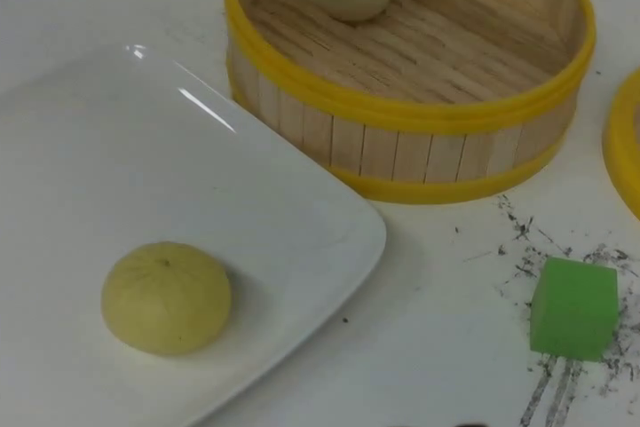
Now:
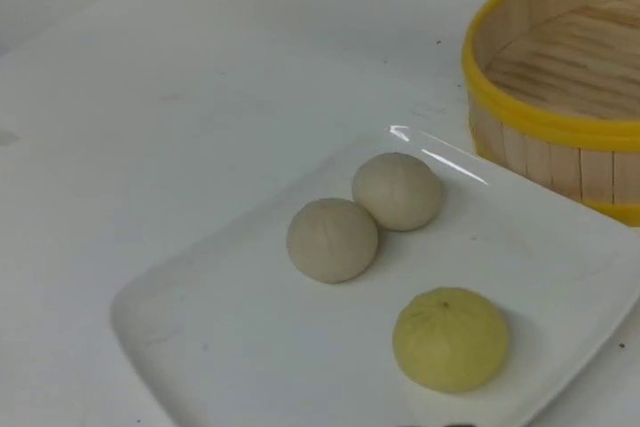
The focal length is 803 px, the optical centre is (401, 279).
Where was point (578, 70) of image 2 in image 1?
[346, 27]
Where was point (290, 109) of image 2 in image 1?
[24, 1]
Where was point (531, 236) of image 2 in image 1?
[273, 195]
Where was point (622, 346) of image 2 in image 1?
[345, 321]
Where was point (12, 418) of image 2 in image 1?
out of view
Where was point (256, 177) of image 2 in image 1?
out of view
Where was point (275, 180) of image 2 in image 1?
out of view
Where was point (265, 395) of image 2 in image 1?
out of view
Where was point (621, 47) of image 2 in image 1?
[392, 12]
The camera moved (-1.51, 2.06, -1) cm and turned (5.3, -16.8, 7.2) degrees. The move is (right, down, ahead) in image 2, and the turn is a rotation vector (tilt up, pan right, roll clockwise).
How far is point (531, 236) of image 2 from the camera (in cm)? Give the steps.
Same point in image 1: (273, 195)
Lens distortion: small
With the camera's turn undone = (273, 195) rotated by (-5.3, 16.8, -7.2) degrees = (505, 272)
Shift in y = 272 - 236 = 36 px
Pixels from centre = 272 - 279 = -7 px
Depth = (focal length * move down - pixels from centre * move ahead) / shift = (803 * 2.06 - (-7) * (-1)) / 36 = (1654.18 - 7) / 36 = 1647.18 / 36 = 45.8 cm
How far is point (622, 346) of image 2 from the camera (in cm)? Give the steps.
Same point in image 1: (345, 321)
Lens distortion: small
With the camera's turn undone = (345, 321) rotated by (-5.3, 16.8, -7.2) degrees = (595, 390)
Shift in y = 390 - 346 = 44 px
Pixels from centre = 390 - 279 = 111 px
Depth = (focal length * move down - pixels from centre * move ahead) / shift = (803 * 2.06 - 111 * (-1)) / 44 = (1654.18 - (-111)) / 44 = 1765.18 / 44 = 40.1 cm
